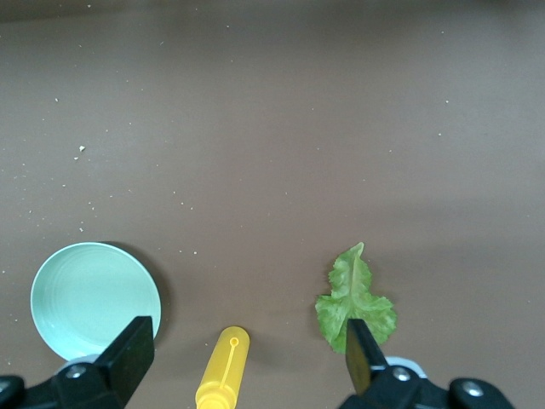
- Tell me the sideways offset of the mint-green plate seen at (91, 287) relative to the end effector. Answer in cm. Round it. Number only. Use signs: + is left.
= 27
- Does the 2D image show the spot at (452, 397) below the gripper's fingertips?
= yes
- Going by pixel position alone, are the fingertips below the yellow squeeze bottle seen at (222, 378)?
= no
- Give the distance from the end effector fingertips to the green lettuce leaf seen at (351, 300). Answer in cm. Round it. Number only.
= 35
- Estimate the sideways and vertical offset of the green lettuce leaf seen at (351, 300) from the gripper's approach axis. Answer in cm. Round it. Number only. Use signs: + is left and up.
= (-13, -12)
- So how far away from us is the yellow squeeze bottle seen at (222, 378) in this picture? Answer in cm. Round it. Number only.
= 38
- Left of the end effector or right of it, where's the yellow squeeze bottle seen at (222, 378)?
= left
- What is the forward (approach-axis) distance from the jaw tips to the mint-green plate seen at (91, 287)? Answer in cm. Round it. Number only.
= 33
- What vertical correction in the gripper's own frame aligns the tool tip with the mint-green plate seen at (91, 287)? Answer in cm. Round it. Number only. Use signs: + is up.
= -10
